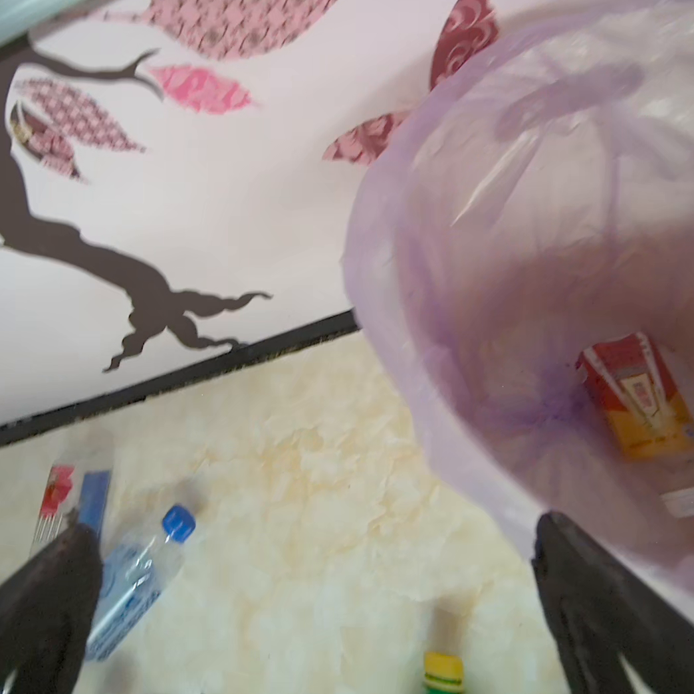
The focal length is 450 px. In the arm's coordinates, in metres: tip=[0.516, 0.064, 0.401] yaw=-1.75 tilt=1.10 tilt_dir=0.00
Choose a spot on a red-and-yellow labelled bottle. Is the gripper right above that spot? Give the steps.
Red-and-yellow labelled bottle: at (638, 402)
Going straight down, the gripper lands at: (453, 594)
Gap right in the picture ≈ 0.173 m
Gap up in the picture ≈ 0.120 m
Picture right, in the arm's axes = (cos(yaw), sin(yaw)) = (cos(-1.75), sin(-1.75)) = (-0.178, -0.984)
Picture up, in the arm's axes = (-sin(yaw), cos(yaw)) = (0.984, -0.178)
Move = gap right * picture right + gap up * picture up = 0.173 * (-0.178, -0.984) + 0.120 * (0.984, -0.178) = (0.087, -0.192) m
New position = tip + move = (0.516, 0.064) + (0.087, -0.192) = (0.603, -0.128) m
Distance to move = sqrt(0.087^2 + (-0.192)^2) = 0.211 m
Lined up (within 0.02 m)? 0.211 >= 0.02, so no
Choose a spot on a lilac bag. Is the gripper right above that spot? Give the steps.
Lilac bag: at (455, 216)
Going straight down, the gripper lands at: (453, 594)
Gap right in the picture ≈ 0.052 m
Gap up in the picture ≈ 0.183 m
Picture right, in the arm's axes = (cos(yaw), sin(yaw)) = (cos(-1.75), sin(-1.75)) = (-0.178, -0.984)
Picture up, in the arm's axes = (-sin(yaw), cos(yaw)) = (0.984, -0.178)
Move = gap right * picture right + gap up * picture up = 0.052 * (-0.178, -0.984) + 0.183 * (0.984, -0.178) = (0.171, -0.084) m
New position = tip + move = (0.516, 0.064) + (0.171, -0.084) = (0.687, -0.020) m
Distance to move = sqrt(0.171^2 + (-0.084)^2) = 0.191 m
Lined up (within 0.02 m)? 0.191 >= 0.02, so no
